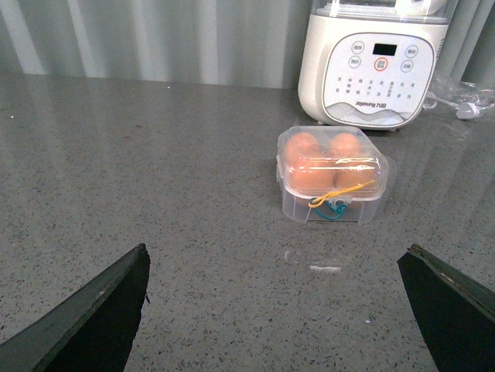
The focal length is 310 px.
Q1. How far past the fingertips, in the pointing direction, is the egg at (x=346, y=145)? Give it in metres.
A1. 0.229

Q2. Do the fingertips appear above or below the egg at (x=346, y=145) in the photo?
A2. Below.

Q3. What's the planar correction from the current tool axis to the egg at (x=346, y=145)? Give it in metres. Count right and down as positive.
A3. (0.096, 0.052)

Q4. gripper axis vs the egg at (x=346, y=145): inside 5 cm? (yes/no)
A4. No.

